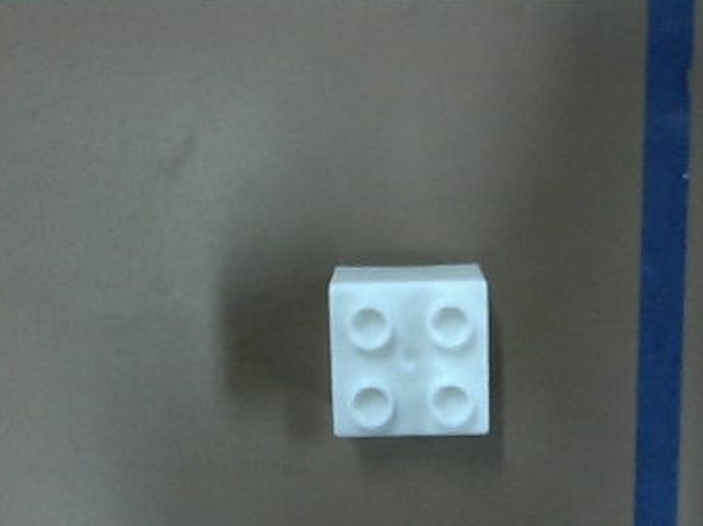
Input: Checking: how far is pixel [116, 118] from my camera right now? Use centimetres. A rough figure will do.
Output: 19
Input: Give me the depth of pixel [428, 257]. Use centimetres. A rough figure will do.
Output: 19
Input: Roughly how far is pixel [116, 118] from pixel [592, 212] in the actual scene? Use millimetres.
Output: 104
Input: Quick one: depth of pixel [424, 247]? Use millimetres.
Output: 194
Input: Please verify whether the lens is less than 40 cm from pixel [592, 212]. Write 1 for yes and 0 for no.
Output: 1
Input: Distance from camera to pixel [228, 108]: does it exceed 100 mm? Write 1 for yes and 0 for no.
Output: 1
